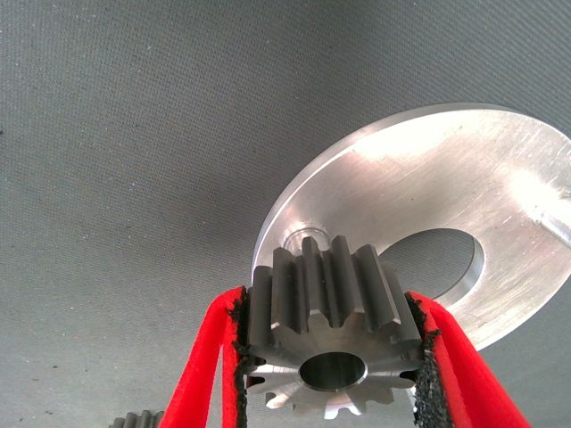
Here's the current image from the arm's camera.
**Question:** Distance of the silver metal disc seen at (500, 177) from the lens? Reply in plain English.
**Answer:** The depth of the silver metal disc seen at (500, 177) is 11.3 centimeters.

